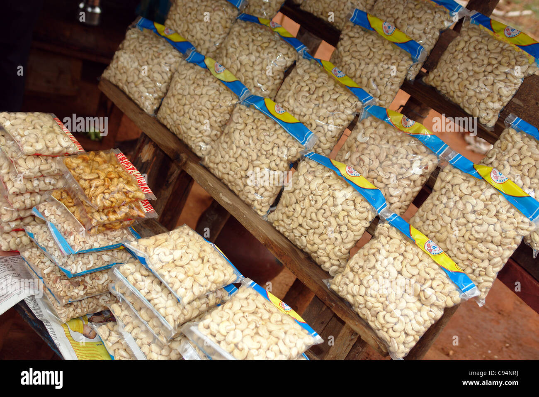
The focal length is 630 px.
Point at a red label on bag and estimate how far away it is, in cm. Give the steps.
Pixel: (134, 172)
Edge pixels: (117, 153), (152, 208)
Apparent size = sqrt((152 - 117)^2 + (208 - 153)^2) = 65 px
Real size: about 11.4 cm
Distance from the camera = focal length * real size / apparent size = 630 * 11.4 / 65 = 110.5 cm
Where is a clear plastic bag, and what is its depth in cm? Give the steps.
Pixel: (251, 328)
Edge pixels: (183, 327), (321, 337)
Apparent size = sqrt((321 - 183)^2 + (337 - 327)^2) = 138 px
Real size: about 19.6 cm
Distance from the camera = focal length * real size / apparent size = 630 * 19.6 / 138 = 89.5 cm
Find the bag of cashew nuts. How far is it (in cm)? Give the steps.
Pixel: (396, 289)
Edge pixels: (364, 246), (426, 330)
Apparent size = sqrt((426 - 364)^2 + (330 - 246)^2) = 104 px
Real size: about 16.1 cm
Distance from the camera = focal length * real size / apparent size = 630 * 16.1 / 104 = 97.5 cm
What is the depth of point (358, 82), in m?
1.149
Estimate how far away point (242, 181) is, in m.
1.134
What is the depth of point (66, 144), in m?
1.087
